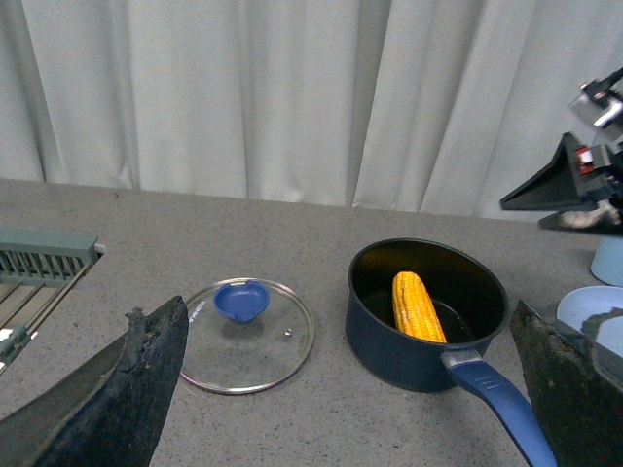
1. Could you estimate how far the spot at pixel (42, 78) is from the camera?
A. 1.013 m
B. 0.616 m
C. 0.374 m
B
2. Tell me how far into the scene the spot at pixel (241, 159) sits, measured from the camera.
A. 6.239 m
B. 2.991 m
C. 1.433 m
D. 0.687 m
D
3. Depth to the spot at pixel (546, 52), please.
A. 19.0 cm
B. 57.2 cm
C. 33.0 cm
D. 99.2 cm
B
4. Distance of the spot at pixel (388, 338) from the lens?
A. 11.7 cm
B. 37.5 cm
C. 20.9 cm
B
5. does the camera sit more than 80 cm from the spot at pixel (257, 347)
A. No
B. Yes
A
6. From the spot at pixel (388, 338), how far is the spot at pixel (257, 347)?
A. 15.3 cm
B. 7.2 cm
A
